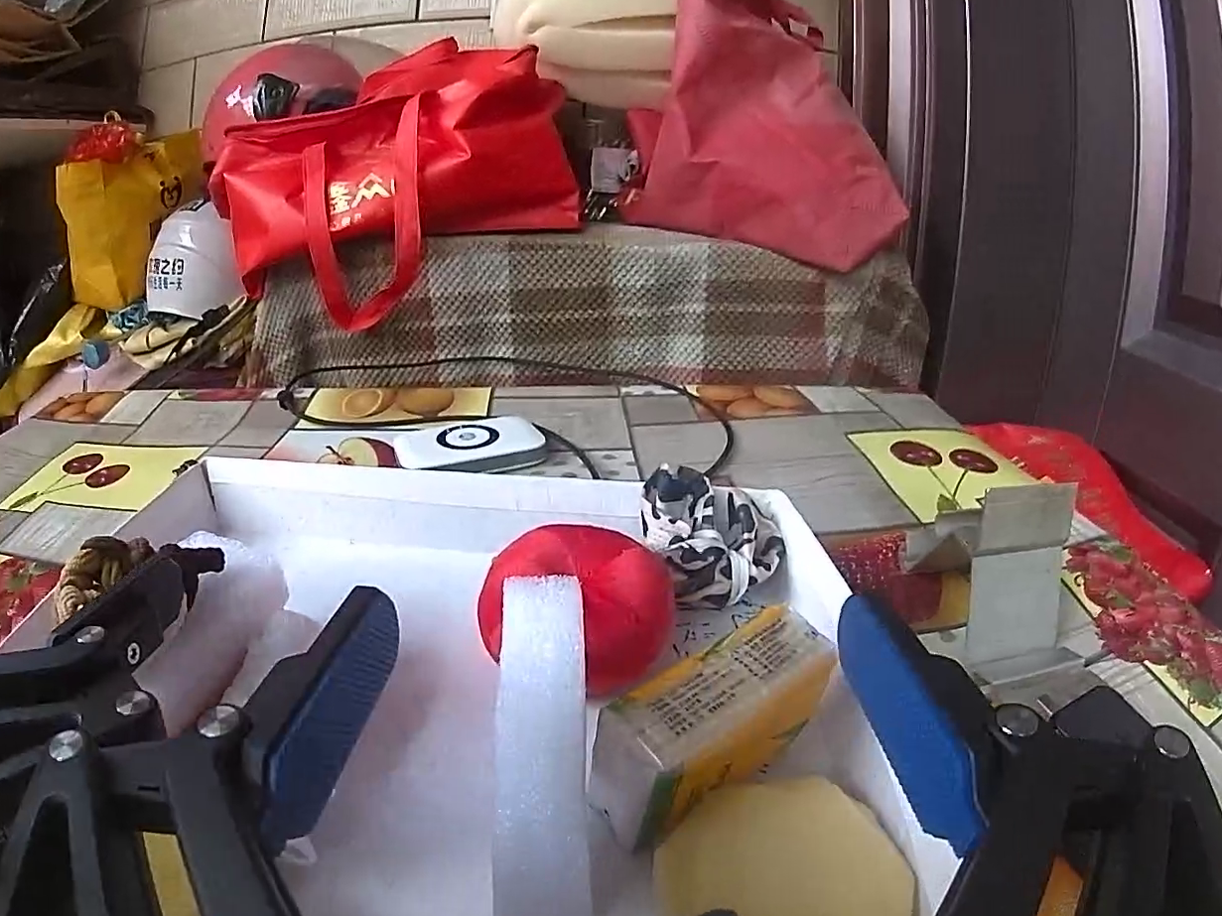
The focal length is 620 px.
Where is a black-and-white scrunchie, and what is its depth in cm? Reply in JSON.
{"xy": [710, 533], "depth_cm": 24.1}
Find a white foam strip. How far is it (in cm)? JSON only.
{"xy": [541, 756], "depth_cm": 11.3}
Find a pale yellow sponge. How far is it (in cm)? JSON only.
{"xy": [784, 875], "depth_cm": 11.3}
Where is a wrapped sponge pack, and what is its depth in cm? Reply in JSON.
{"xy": [715, 717], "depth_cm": 13.6}
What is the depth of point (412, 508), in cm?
26.1
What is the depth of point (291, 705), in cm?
7.3
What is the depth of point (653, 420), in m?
0.45
